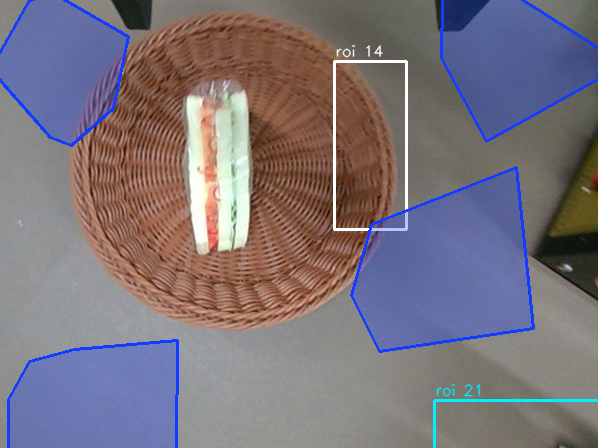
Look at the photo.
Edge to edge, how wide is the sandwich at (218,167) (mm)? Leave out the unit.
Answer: 52
